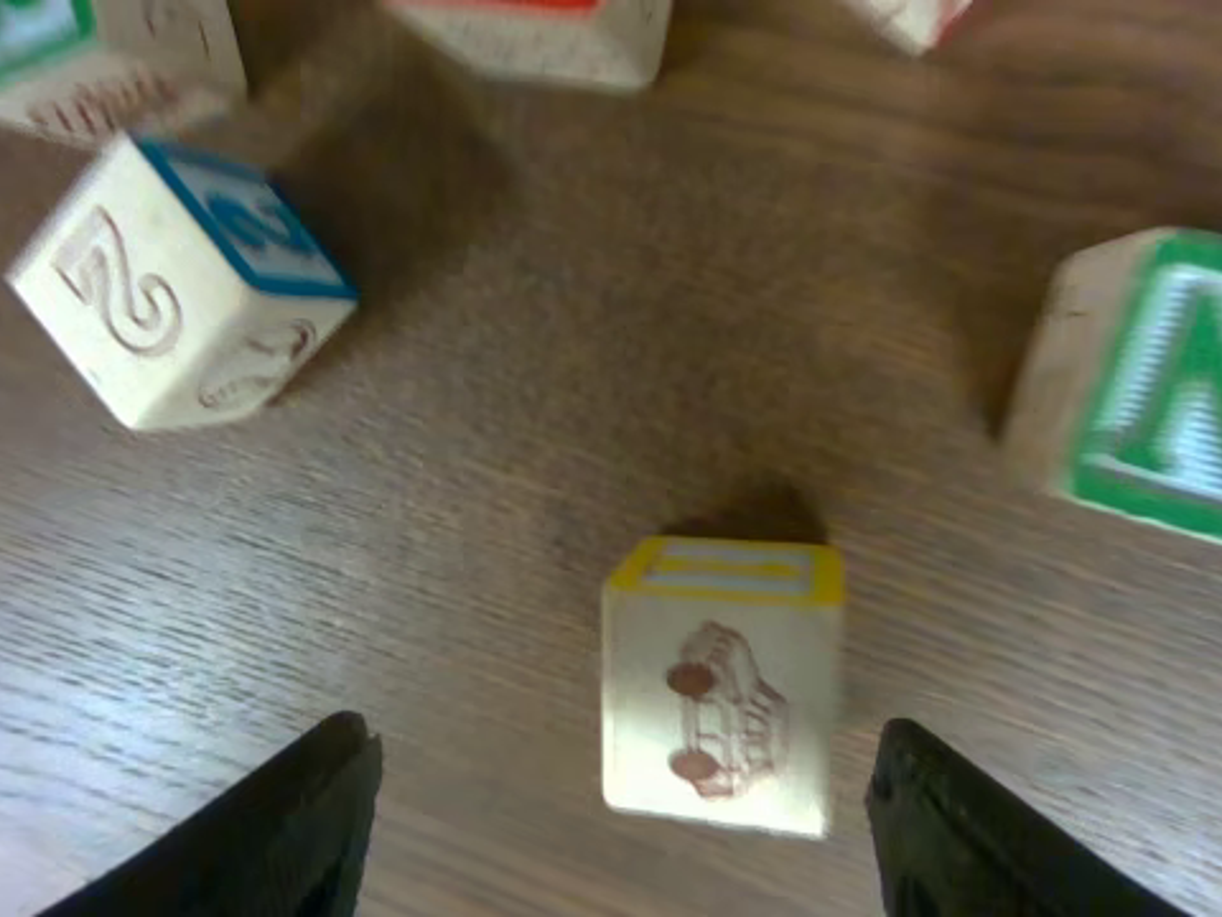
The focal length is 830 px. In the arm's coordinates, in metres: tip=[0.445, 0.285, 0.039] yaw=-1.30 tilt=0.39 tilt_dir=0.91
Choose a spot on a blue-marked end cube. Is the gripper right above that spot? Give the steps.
Blue-marked end cube: pixel (227, 192)
Where the gripper would land: (640, 715)
Error right in the image ≈ -0.067 m
Error up in the image ≈ 0.070 m
Image right, in the arm's axes = (cos(yaw), sin(yaw)) = (cos(-1.30), sin(-1.30)) = (0.267, -0.964)
Image up, in the arm's axes = (-sin(yaw), cos(yaw)) = (0.964, 0.267)
Move = error right · image right + error up · image up = -0.067 · (0.267, -0.964) + 0.070 · (0.964, 0.267) = (0.050, 0.083) m
New position = tip + move = (0.445, 0.285) + (0.050, 0.083) = (0.495, 0.368) m
Length of the move = √(0.050² + 0.083²) = 0.097 m
Lined up (within 0.02 m)? 0.097 ≥ 0.02, so no
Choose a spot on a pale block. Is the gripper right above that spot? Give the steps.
Pale block: pixel (182, 289)
Where the gripper would land: (640, 715)
Error right in the image ≈ -0.067 m
Error up in the image ≈ 0.055 m
Image right, in the arm's axes = (cos(yaw), sin(yaw)) = (cos(-1.30), sin(-1.30)) = (0.267, -0.964)
Image up, in the arm's axes = (-sin(yaw), cos(yaw)) = (0.964, 0.267)
Move = error right · image right + error up · image up = -0.067 · (0.267, -0.964) + 0.055 · (0.964, 0.267) = (0.035, 0.079) m
New position = tip + move = (0.445, 0.285) + (0.035, 0.079) = (0.480, 0.364) m
Length of the move = √(0.035² + 0.079²) = 0.086 m
Lined up (within 0.02 m)? 0.086 ≥ 0.02, so no
